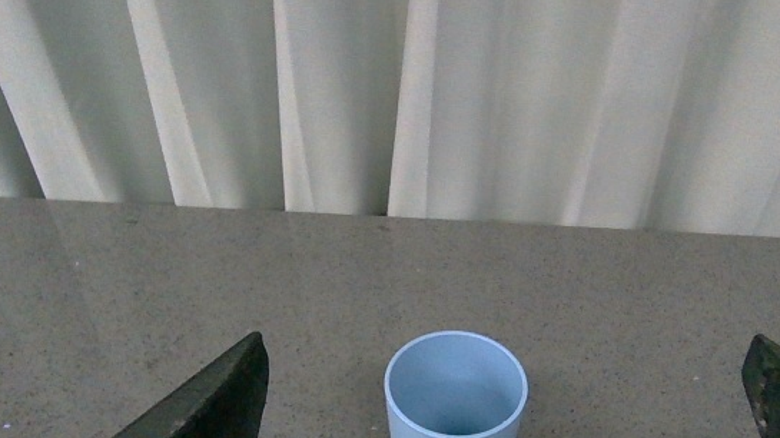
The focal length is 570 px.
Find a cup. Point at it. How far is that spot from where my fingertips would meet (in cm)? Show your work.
Where the fingertips would meet: at (497, 355), depth: about 10.2 cm
Cup: at (455, 390), depth: about 36.7 cm
Ahead = object depth - fingertip depth = 36.7 - 10.2 = 26.5 cm
Right of the fingertips: about -0.4 cm
Down from the fingertips: about 7.8 cm
Total distance = sqrt(ahead^2 + right^2 + down^2) = sqrt(26.5^2 + (-0.4)^2 + 7.8^2) = 27.6 cm
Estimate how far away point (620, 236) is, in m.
0.645
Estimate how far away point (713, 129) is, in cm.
60.4
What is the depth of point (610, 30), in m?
0.552
